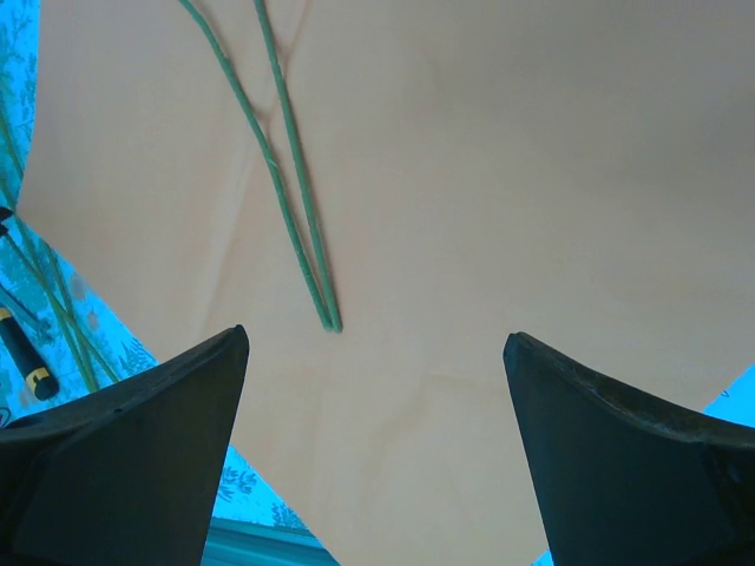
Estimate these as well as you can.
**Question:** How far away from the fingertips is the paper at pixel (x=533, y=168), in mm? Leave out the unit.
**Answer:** 122

